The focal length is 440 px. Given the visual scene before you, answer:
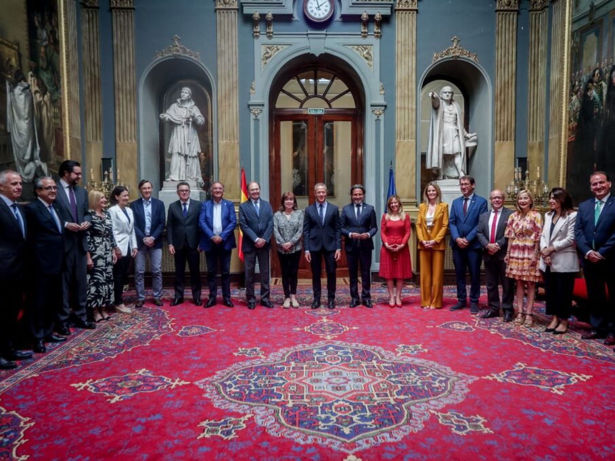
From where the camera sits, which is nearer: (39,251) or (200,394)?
(200,394)

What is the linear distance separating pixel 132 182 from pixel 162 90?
1.95m

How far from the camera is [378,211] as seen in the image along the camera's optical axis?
7.95 m

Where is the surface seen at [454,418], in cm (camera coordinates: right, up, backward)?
(94, -121, -283)

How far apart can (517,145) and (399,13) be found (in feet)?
10.3

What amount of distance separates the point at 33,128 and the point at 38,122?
0.18 metres

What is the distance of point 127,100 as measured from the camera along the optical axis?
7.74 m

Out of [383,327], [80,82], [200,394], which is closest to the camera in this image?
[200,394]

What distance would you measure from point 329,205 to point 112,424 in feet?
12.9

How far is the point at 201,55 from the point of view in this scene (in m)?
7.75

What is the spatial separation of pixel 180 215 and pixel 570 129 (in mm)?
5906

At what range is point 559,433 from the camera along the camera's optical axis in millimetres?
2626

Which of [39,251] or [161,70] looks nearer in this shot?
[39,251]

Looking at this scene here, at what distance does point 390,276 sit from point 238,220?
2798 millimetres

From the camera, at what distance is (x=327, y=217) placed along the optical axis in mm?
5930

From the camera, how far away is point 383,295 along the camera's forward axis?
6800 millimetres

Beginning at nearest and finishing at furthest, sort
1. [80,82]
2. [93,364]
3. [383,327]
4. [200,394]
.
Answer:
1. [200,394]
2. [93,364]
3. [383,327]
4. [80,82]

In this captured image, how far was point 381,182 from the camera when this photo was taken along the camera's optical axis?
792cm

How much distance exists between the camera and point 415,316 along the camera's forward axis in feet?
18.2

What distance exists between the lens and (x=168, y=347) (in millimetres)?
4325

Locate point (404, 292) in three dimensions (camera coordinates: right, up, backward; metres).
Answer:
(1.56, -0.99, -7.09)

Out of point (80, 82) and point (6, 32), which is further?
point (80, 82)

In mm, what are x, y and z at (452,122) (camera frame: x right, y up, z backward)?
(2583, 1935, -7870)
